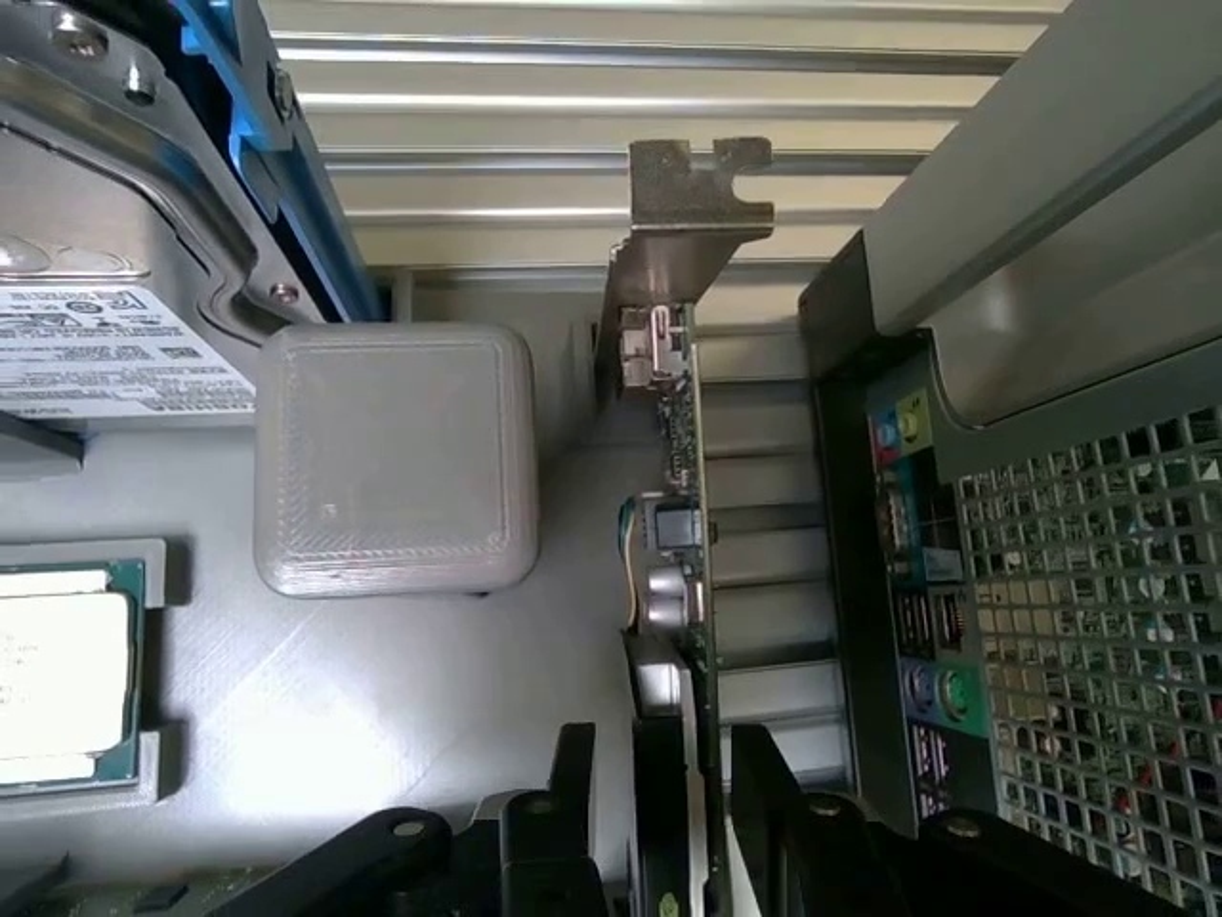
**What's the grey square block's width?**
Side to side, the width of the grey square block is about 2.8cm.

**Along the viewing direction, how far away is the hard drive?**
The z-distance from the camera to the hard drive is 9.9cm.

**How far off is the silver bracket from whoever took this picture?**
The image puts the silver bracket at a depth of 9.7cm.

**If you measured from the camera, would the CPU or the gpu be closer?**
Of the CPU and the gpu, nearest the camera position is the gpu.

**Is the grey tray or the grey square block the nearer one?**
Between the grey tray and the grey square block, the one that comes first in depth is the grey square block.

